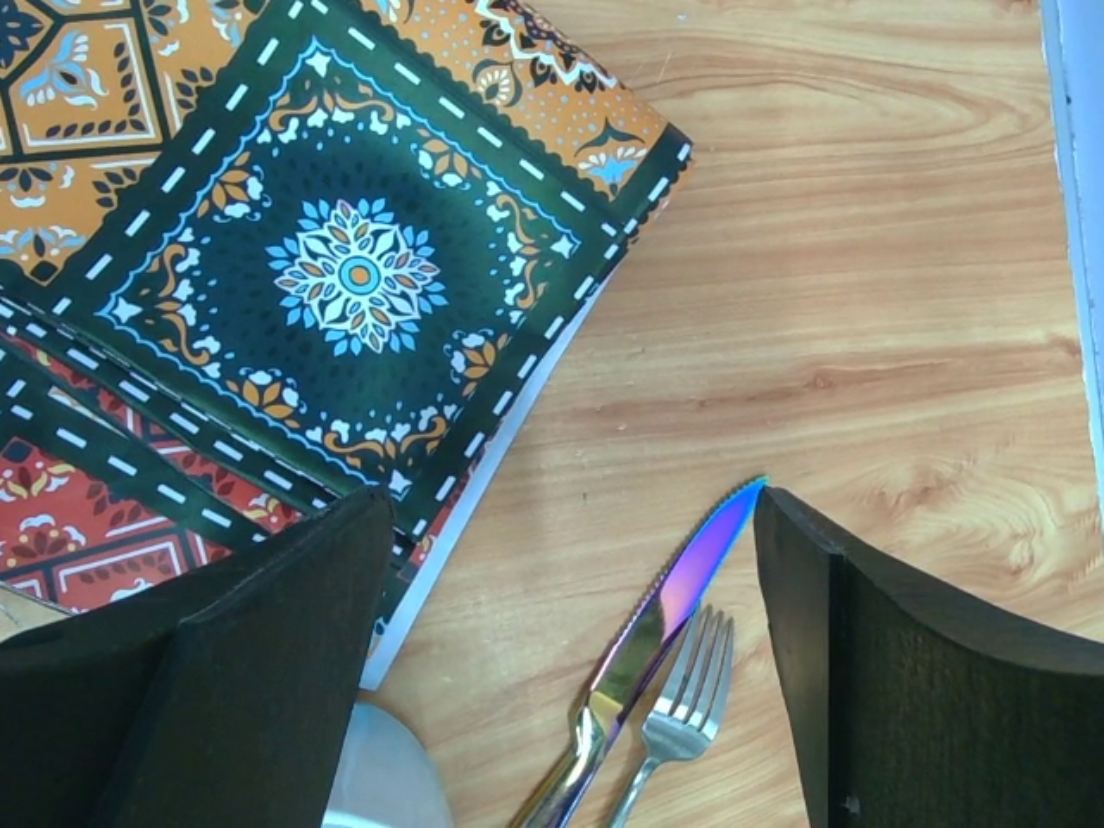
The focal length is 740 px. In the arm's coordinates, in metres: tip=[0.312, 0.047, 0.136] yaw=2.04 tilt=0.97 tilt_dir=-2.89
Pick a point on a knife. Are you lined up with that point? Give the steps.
Knife: at (635, 654)
Spot straight below the gripper: (487, 486)
Offset right in the image: about 0.056 m
Offset up in the image: about -0.063 m
Image right, in the arm's axes = (cos(yaw), sin(yaw)) = (cos(2.04), sin(2.04)) = (-0.452, 0.892)
Image up, in the arm's axes = (-sin(yaw), cos(yaw)) = (-0.892, -0.452)
Move = offset right * image right + offset up * image up = 0.056 * (-0.452, 0.892) + (-0.063) * (-0.892, -0.452) = (0.031, 0.078) m
New position = tip + move = (0.312, 0.047) + (0.031, 0.078) = (0.343, 0.125) m
Distance to move = sqrt(0.031^2 + 0.078^2) = 0.084 m
Lined up (within 0.02 m)? 0.084 >= 0.02, so no
